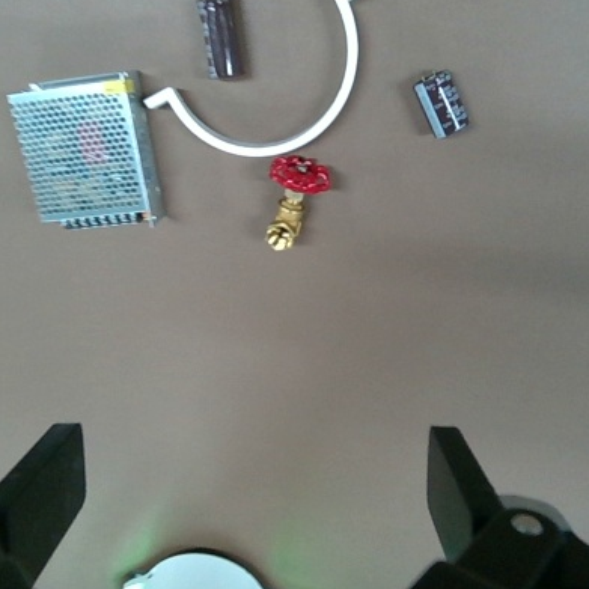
**How far do the fingertips need to slide left or right to match up with the red-handled brass valve, in cm?**
right by 1.3 centimeters

**teleop check: sideways distance from claw to the dark cylindrical electrolytic capacitor, in cm?**
left by 4.4 centimeters

**Is the white curved strip to the gripper's left or to its right?**
right

**Tell me the sideways offset of the small dark component relative to the end effector. I need it in cm.**
right by 12.6 centimeters

**In the wrist camera's image, what's the vertical gap between the small dark component and the gripper's pointing direction, in cm?**
up by 13.9 centimeters

**From where this photo was taken, how far away is the red-handled brass valve, in cm?**
roughly 48.4 centimeters

**how far till the fingertips are even with the white curved strip
I need it in cm.**
roughly 31.8 centimeters

